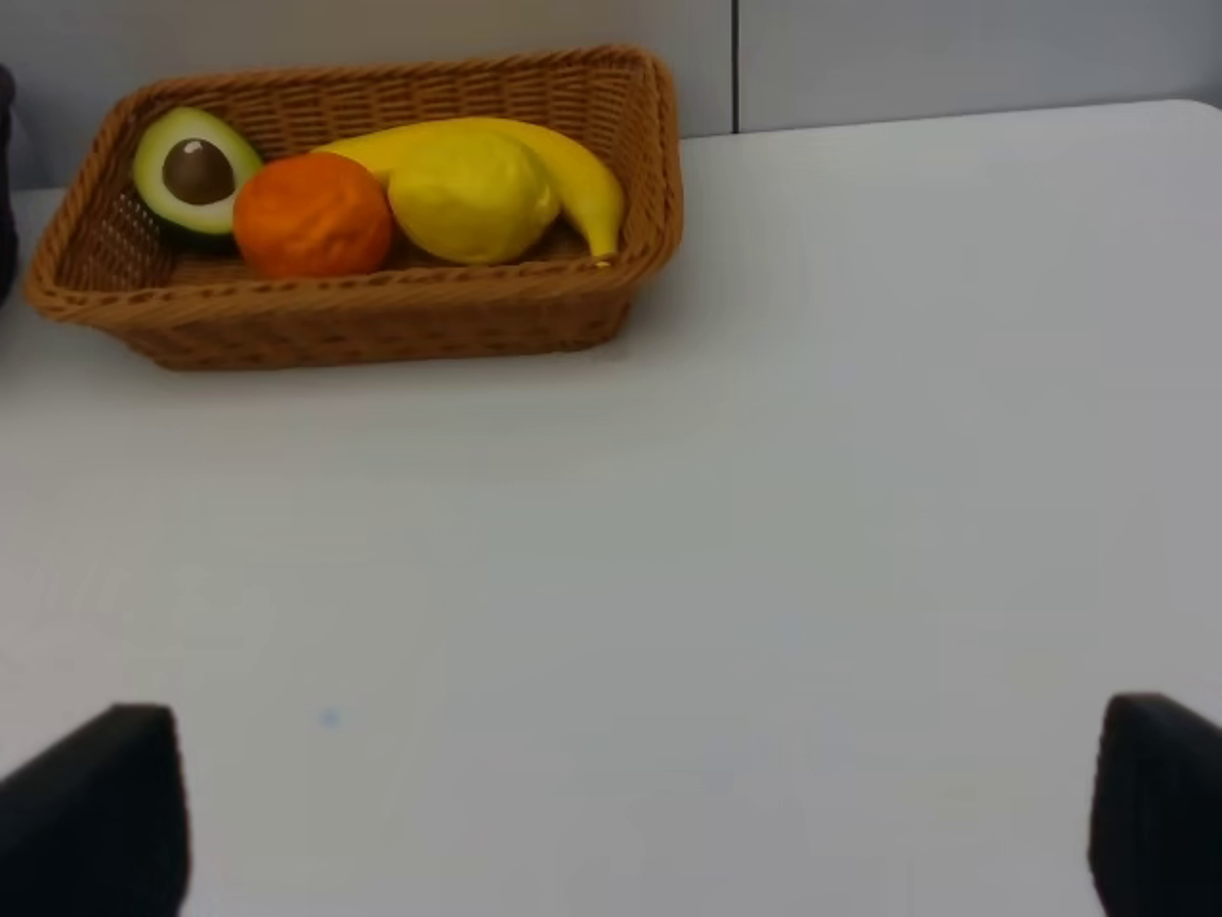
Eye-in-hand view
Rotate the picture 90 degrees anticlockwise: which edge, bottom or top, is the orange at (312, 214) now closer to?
bottom
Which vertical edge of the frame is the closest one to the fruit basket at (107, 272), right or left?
left
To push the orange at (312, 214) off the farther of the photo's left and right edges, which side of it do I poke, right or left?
left
